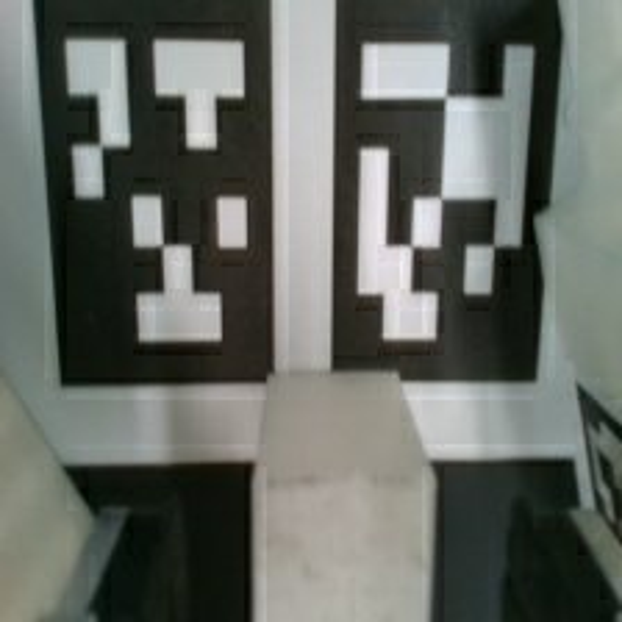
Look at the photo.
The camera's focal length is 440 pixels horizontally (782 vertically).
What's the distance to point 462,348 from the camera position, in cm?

10.2

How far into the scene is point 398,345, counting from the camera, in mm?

102

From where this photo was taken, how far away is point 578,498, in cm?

10.8

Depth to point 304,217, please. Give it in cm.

9.7

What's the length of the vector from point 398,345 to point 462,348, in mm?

15

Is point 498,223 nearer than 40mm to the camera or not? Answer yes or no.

No

